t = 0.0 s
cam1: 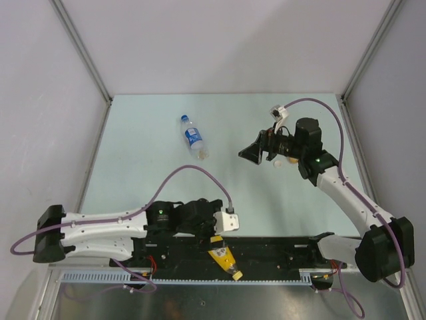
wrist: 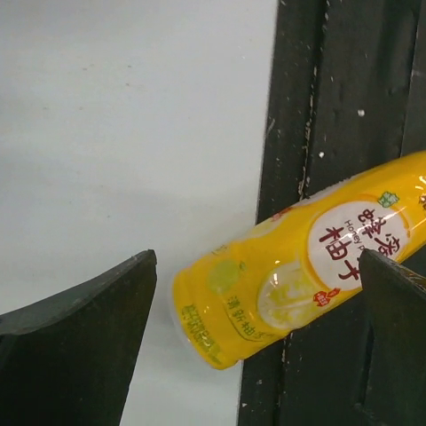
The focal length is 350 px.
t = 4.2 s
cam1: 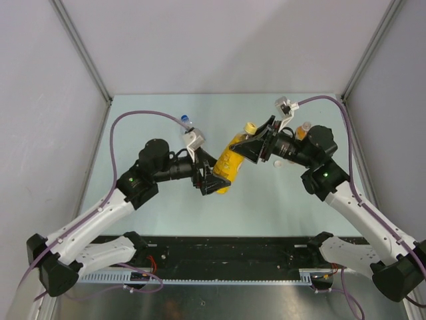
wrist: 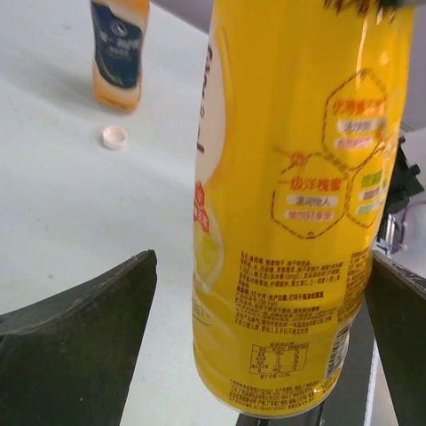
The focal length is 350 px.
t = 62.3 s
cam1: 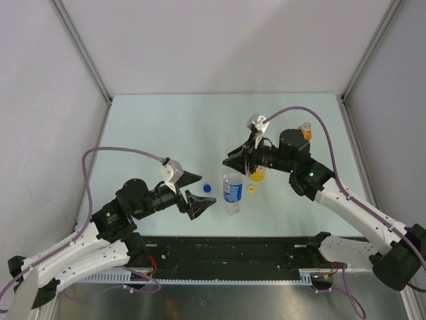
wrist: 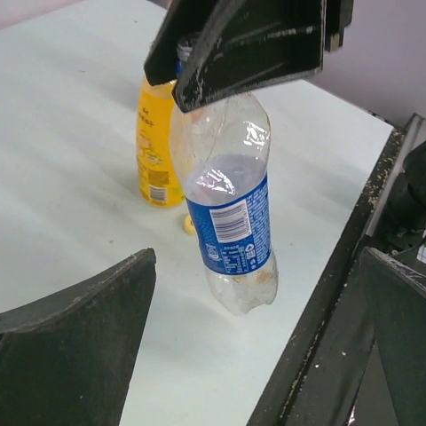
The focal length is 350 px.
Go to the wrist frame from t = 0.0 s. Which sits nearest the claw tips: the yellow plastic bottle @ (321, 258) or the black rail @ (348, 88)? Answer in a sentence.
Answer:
The answer is the yellow plastic bottle.
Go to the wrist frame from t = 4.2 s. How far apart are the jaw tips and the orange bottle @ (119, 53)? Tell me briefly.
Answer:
Approximately 38.0 cm.
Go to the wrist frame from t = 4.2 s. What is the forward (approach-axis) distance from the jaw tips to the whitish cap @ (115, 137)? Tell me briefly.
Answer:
Approximately 30.4 cm.
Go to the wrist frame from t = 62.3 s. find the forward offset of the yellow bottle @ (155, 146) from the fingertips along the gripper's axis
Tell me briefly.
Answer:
Roughly 22.3 cm ahead of the tips.
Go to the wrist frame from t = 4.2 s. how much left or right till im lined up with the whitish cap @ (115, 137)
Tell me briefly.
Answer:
For the whitish cap @ (115, 137): 19.9 cm to the left.
